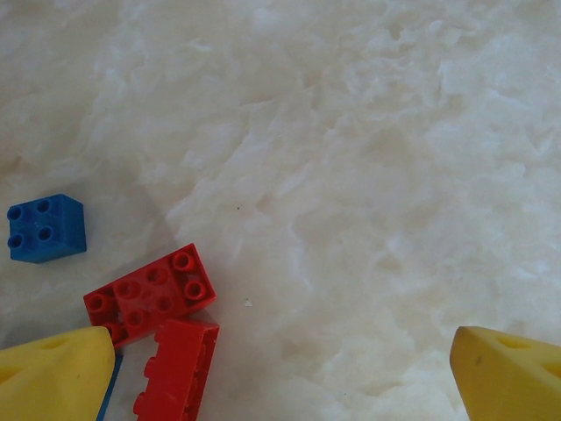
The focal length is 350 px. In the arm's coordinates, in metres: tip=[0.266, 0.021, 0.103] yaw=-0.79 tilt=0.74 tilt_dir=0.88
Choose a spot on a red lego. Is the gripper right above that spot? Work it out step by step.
Red lego: pixel (172, 287)
Going straight down, the gripper lands at: (297, 329)
Error right in the image: about -0.062 m
Error up in the image: about 0.022 m
Image right, in the arm's axes = (cos(yaw), sin(yaw)) = (cos(-0.79), sin(-0.79)) = (0.704, -0.710)
Image up, in the arm's axes = (-sin(yaw), cos(yaw)) = (0.710, 0.704)
Move = error right * image right + error up * image up = -0.062 * (0.704, -0.710) + 0.022 * (0.710, 0.704) = (-0.028, 0.060) m
New position = tip + move = (0.266, 0.021) + (-0.028, 0.060) = (0.238, 0.081) m
Distance to move = sqrt((-0.028)^2 + 0.060^2) = 0.066 m
Lined up (within 0.02 m)? 0.066 >= 0.02, so no
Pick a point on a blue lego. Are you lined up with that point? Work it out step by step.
Blue lego: pixel (47, 231)
Going straight down, the gripper lands at: (297, 329)
Error right in the image: about -0.135 m
Error up in the image: about 0.052 m
Image right, in the arm's axes = (cos(yaw), sin(yaw)) = (cos(-0.79), sin(-0.79)) = (0.704, -0.710)
Image up, in the arm's axes = (-sin(yaw), cos(yaw)) = (0.710, 0.704)
Move = error right * image right + error up * image up = -0.135 * (0.704, -0.710) + 0.052 * (0.710, 0.704) = (-0.058, 0.132) m
New position = tip + move = (0.266, 0.021) + (-0.058, 0.132) = (0.208, 0.153) m
Distance to move = sqrt((-0.058)^2 + 0.132^2) = 0.144 m
Lined up (within 0.02 m)? 0.144 >= 0.02, so no
